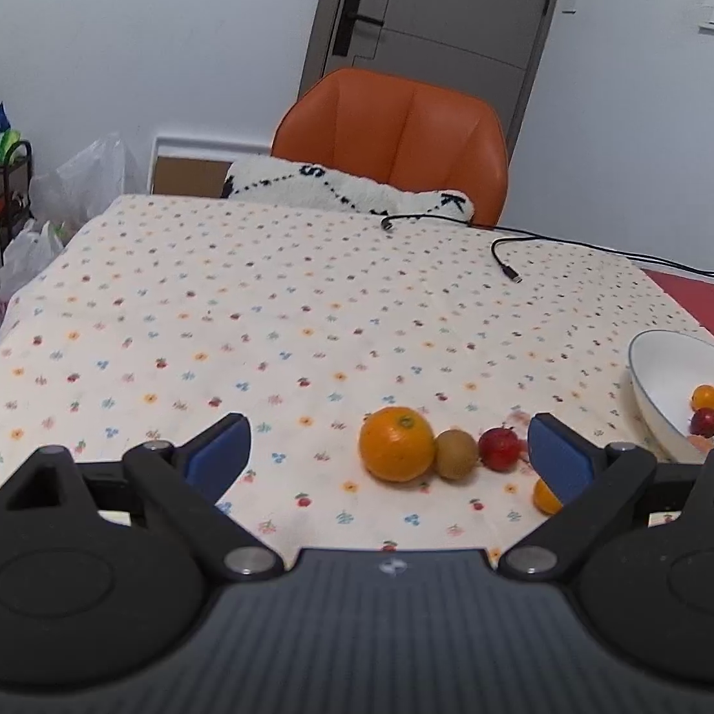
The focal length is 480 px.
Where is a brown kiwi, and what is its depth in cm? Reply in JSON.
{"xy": [455, 455], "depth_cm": 23.6}
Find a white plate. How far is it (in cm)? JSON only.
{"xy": [664, 365], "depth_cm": 37.5}
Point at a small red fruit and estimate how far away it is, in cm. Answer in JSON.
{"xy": [499, 448], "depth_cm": 25.3}
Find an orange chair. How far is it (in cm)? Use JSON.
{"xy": [396, 139], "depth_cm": 97.3}
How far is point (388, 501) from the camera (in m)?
0.224
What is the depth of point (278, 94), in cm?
155.9
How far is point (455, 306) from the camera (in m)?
0.421
